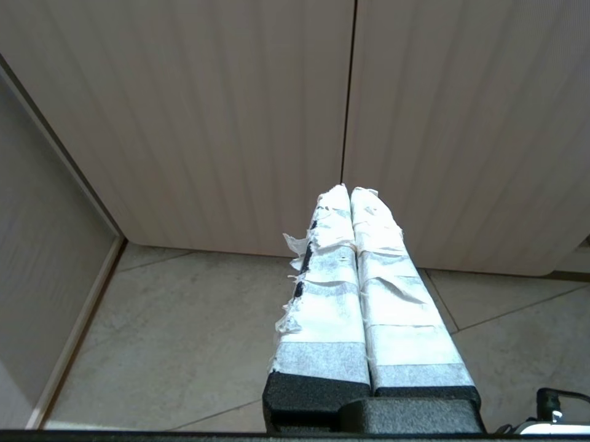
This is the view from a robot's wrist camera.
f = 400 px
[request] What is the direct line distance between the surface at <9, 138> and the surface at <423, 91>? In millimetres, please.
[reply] 558 mm
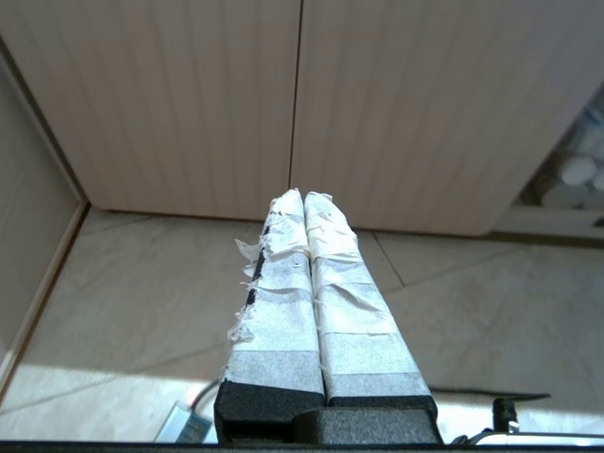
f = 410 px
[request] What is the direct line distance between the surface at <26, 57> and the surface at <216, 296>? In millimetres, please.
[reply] 510 mm
